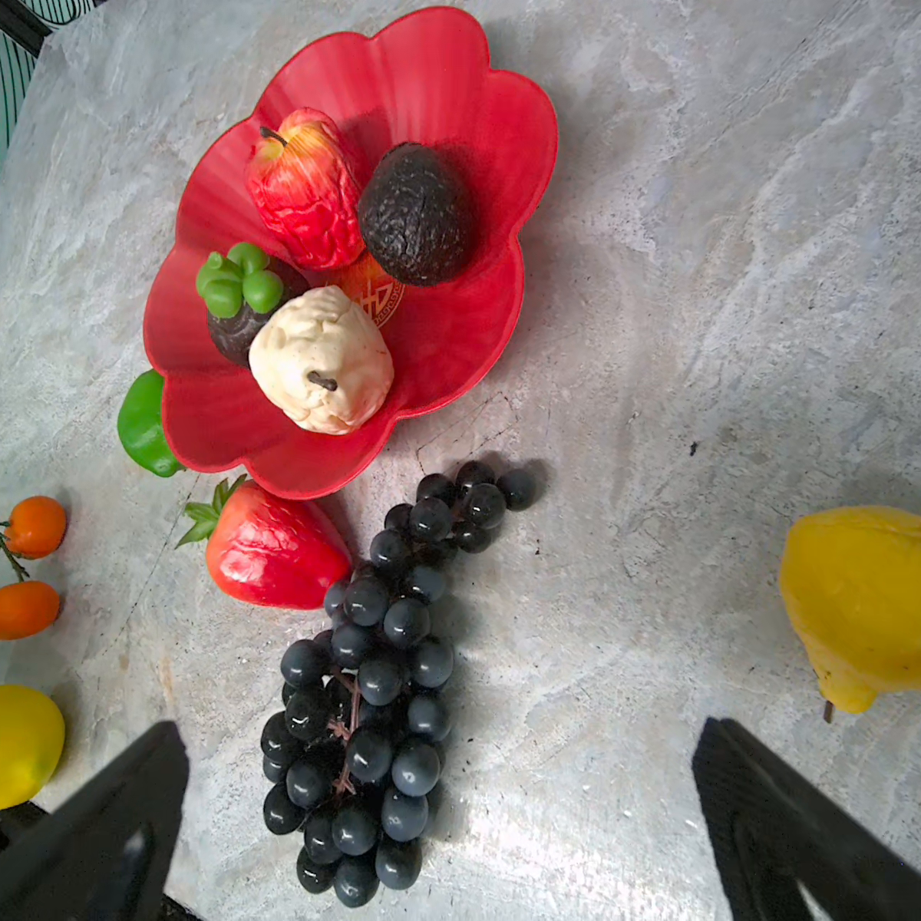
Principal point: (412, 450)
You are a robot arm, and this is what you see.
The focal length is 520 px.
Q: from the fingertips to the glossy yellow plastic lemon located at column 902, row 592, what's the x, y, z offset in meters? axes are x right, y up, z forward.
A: (0.121, 0.017, 0.040)
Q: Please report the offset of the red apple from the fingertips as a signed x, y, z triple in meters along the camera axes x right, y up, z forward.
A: (-0.068, 0.178, 0.170)
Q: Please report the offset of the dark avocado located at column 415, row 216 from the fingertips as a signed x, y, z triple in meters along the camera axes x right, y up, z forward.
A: (-0.010, 0.152, 0.142)
